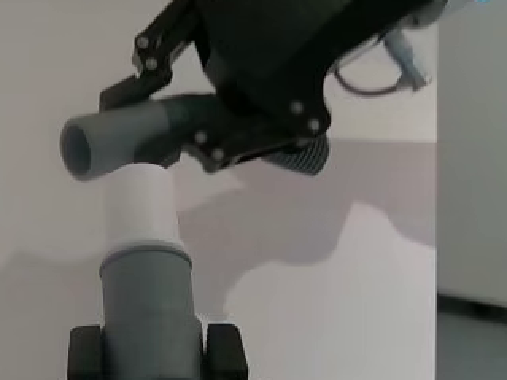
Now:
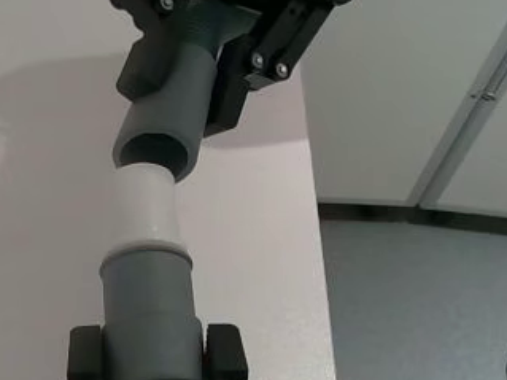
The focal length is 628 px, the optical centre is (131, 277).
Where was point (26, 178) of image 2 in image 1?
hidden
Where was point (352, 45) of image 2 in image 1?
[490, 139]
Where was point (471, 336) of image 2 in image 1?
out of view
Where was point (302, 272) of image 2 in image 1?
[414, 365]
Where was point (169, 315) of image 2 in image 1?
on the gripper
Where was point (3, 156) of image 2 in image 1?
hidden
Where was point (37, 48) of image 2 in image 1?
hidden
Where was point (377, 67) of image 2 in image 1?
out of view
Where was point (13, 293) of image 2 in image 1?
hidden
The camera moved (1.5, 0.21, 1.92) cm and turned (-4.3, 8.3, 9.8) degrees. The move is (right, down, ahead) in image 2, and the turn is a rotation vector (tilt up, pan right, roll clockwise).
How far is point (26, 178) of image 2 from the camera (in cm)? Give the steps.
In image 1: hidden, so can't triangulate
Depth by eye ≈ 40.1 cm
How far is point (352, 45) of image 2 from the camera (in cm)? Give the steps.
In image 1: (490, 139)
Lens distortion: small
Corrected for the turn = (490, 139) rotated by (4.3, -8.3, -9.8) degrees = (354, 50)
Parallax in y = 50 − 45 = 5 px, too small to triangulate
Depth by eye ≈ 115.7 cm
